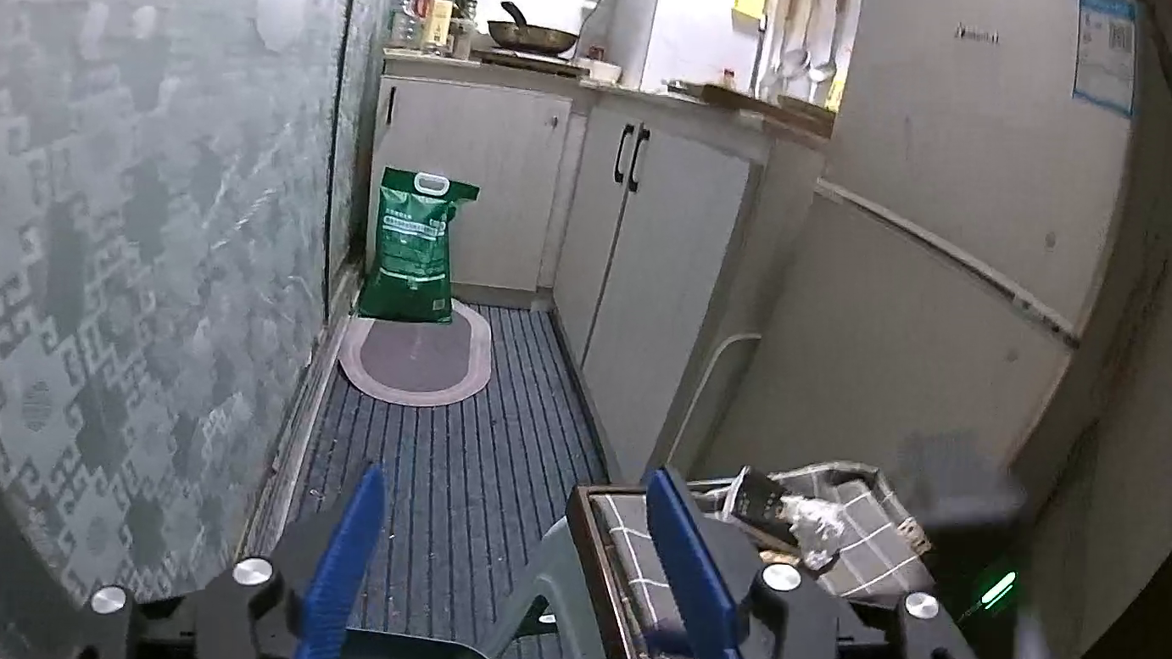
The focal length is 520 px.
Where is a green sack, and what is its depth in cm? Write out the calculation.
Location: (411, 276)
Edges: (406, 320), (432, 174)
Size in the image = √((432 − 406)² + (320 − 174)²) = 148 px
Real size ≈ 41.8 cm
Distance from the camera = focal length × real size ÷ size in the image = 520 × 41.8 ÷ 148 = 146.9 cm
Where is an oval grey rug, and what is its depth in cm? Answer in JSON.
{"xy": [397, 363], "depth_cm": 126.8}
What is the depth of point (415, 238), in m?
1.394
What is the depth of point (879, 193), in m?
0.448
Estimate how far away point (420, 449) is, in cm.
102.1
